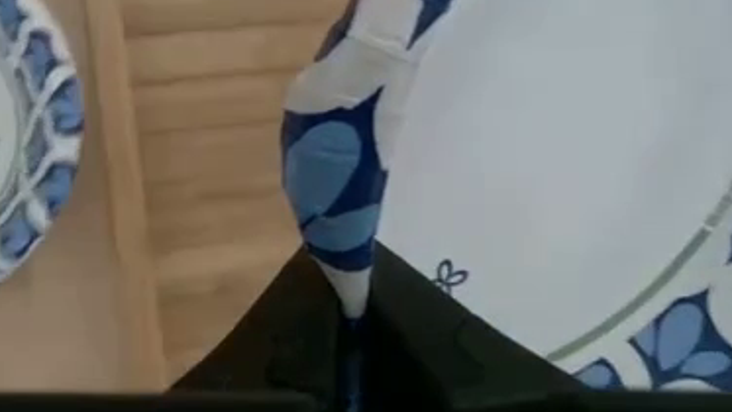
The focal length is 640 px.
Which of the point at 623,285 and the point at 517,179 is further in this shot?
the point at 623,285

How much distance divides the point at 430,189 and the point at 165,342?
245mm

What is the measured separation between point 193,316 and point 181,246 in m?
0.039

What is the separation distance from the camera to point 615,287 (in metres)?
0.170

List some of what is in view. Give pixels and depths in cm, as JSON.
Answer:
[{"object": "sixth bowl", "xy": [621, 91], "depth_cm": 15.4}]

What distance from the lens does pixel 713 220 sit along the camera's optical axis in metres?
0.177

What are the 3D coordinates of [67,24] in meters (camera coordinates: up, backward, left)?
(0.094, -0.304, 0.155)

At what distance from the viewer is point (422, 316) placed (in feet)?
0.253

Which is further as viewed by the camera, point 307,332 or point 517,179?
point 517,179

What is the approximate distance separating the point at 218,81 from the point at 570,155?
22.9 centimetres

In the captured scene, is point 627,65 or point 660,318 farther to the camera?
point 660,318

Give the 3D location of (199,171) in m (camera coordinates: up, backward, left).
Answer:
(0.018, -0.335, 0.091)

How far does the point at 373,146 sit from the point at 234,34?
27.7cm

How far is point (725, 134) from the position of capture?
17.1 cm

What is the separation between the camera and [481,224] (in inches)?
5.70

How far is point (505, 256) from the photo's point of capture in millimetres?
151

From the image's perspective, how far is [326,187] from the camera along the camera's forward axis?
0.083 m

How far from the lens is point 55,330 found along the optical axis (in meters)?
0.314
